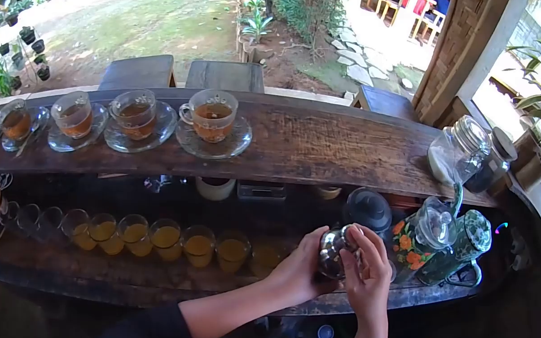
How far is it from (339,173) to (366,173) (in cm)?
6.5

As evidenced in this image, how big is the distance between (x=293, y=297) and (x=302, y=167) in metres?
0.235

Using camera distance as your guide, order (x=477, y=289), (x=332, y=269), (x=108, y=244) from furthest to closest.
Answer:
(x=477, y=289)
(x=108, y=244)
(x=332, y=269)

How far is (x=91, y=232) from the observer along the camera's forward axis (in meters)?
0.438

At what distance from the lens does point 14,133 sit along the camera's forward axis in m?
0.381

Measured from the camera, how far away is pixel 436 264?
0.525m

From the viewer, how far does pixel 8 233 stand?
0.416 metres

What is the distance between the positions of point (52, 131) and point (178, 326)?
46.0 cm

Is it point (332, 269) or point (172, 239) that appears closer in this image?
point (332, 269)

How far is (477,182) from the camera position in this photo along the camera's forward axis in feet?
1.830

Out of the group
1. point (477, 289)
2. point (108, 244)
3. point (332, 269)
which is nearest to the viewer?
point (332, 269)

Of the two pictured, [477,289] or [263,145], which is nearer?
[263,145]

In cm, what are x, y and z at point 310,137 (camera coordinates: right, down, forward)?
(8.2, -6.4, 55.5)

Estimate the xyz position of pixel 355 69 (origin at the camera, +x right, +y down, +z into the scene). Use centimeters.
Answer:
(96.9, -113.3, 287.9)

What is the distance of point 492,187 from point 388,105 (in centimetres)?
71.0

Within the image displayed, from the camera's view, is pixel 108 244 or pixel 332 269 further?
pixel 108 244

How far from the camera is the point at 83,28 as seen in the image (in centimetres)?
377.1

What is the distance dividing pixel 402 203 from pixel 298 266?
47.1cm

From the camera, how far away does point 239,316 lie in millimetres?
329

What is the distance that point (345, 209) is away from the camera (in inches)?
18.73

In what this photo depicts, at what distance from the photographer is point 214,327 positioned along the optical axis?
12.19 inches

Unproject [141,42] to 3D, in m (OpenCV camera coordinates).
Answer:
(-1.728, -1.862, 3.314)

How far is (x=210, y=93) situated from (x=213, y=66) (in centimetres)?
73.0
